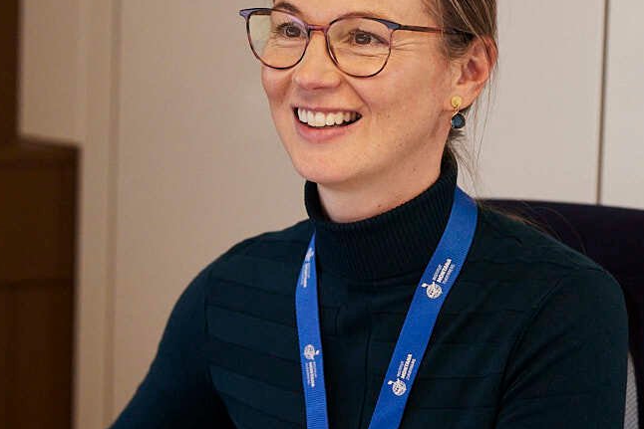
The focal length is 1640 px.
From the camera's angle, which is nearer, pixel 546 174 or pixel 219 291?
pixel 219 291

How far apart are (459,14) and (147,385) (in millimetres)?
499

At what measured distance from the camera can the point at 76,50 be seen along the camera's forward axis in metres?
3.27

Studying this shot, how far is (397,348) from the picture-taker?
1.47 metres

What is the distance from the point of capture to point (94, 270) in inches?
129

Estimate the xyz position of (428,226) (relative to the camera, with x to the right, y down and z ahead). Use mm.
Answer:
(100, 11, 1536)

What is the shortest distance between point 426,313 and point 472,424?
0.11 meters

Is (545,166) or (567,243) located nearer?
(567,243)

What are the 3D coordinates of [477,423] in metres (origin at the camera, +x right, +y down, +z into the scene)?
(0.14, 0.18, 1.43)

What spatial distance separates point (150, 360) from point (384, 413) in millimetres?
1751

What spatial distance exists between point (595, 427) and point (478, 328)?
0.15 meters

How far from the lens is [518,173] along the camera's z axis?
2.48m

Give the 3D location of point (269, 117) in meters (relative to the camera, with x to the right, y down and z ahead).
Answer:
(-0.09, -0.17, 2.85)

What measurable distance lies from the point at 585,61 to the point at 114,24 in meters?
1.14

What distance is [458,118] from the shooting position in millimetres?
1614

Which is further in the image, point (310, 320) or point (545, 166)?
point (545, 166)

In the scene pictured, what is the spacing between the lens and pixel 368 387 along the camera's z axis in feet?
4.94

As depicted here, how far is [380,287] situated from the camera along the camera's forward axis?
5.02 ft

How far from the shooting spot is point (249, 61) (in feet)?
9.54

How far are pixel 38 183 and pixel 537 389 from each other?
2.01 meters

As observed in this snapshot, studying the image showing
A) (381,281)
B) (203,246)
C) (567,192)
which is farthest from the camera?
(203,246)

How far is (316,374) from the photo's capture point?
1521 millimetres

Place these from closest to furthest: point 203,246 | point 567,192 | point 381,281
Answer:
point 381,281
point 567,192
point 203,246
